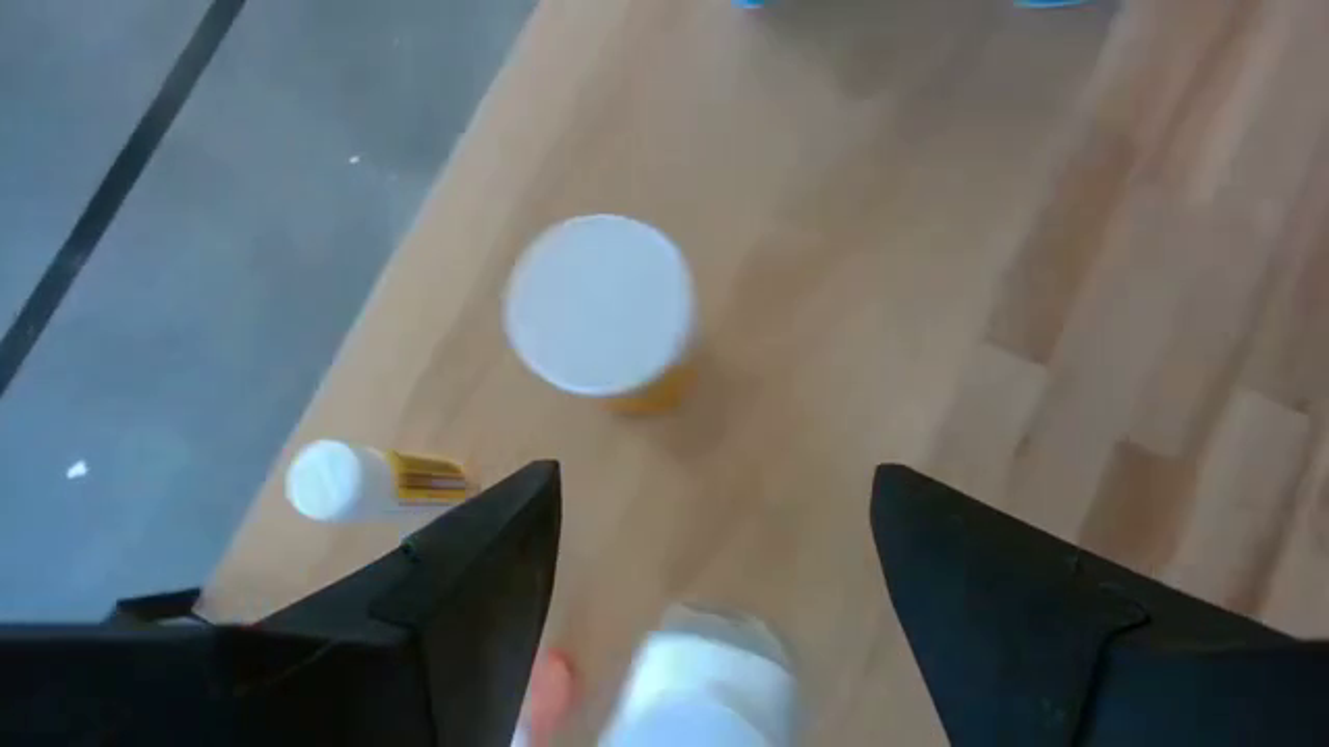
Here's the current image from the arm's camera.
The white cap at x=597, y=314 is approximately 45 millimeters in width.
